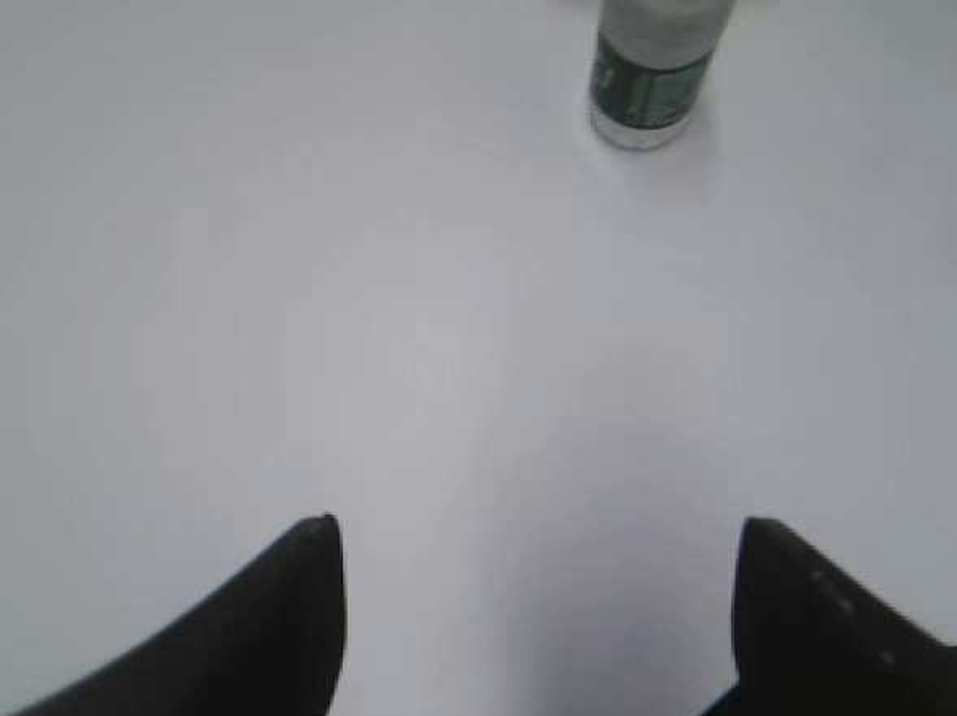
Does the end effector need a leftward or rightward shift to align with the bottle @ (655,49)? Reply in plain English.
I'm going with right.
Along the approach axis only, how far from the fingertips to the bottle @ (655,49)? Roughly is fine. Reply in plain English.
Around 0.29m to go.
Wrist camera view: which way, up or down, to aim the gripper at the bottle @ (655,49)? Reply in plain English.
Should be up.
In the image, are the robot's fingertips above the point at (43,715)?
Yes.
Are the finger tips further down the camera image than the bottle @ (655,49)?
Yes.
